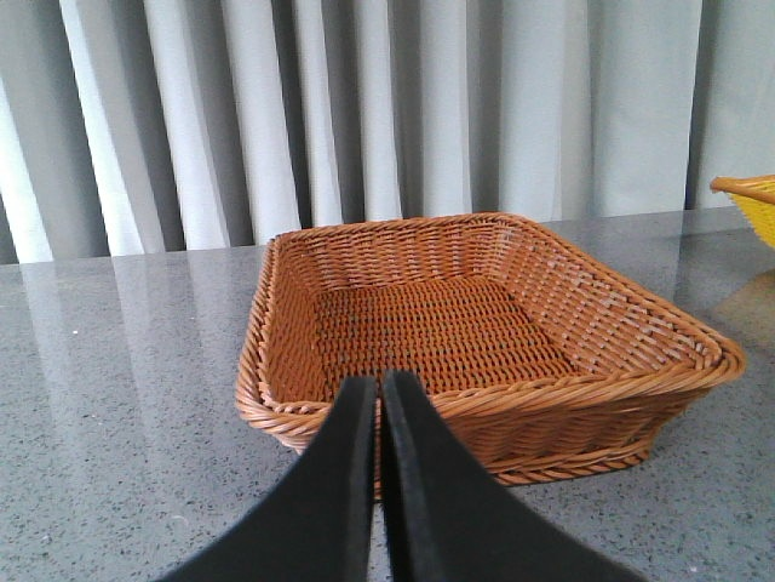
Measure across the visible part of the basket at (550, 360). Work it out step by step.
True span ≈ 25.5 cm
Opposite edges: (252, 308), (720, 382)
Apparent span = √((720 - 252)² + (382 - 308)²) = 474 px
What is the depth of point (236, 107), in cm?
71.6
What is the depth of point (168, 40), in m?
0.67
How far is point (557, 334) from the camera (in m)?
0.42
